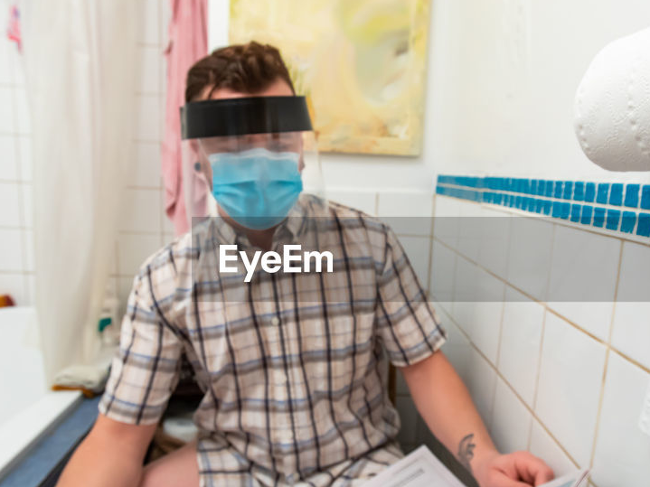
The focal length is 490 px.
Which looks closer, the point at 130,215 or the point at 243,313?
the point at 243,313

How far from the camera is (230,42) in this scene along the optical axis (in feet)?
3.69

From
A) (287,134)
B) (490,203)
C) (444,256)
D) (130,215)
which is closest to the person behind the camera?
(287,134)

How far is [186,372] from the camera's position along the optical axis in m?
1.07

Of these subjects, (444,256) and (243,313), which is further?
(444,256)

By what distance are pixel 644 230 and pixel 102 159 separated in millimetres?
1304

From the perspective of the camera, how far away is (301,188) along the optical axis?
70cm

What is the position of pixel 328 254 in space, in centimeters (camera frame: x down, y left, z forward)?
(2, -1, 80)

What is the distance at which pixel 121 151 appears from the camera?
1473 millimetres

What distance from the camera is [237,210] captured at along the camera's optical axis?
2.25ft

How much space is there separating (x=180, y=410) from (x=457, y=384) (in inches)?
23.7

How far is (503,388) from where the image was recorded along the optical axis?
760mm

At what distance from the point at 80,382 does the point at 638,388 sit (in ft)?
3.94

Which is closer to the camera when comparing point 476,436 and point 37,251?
point 476,436

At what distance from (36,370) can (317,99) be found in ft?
4.20

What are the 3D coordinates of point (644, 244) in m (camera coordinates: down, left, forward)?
(0.00, -0.30, 0.43)

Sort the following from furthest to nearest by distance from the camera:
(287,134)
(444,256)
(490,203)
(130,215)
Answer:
(130,215) > (444,256) > (490,203) > (287,134)

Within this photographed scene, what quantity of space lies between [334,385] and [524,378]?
11.7 inches

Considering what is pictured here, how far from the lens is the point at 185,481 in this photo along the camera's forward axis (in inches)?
30.9

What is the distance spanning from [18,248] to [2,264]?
0.26ft

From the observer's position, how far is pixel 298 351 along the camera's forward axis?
2.56ft

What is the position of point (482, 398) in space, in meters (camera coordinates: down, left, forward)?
(0.28, -0.29, 0.85)

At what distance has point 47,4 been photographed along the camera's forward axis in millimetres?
1172
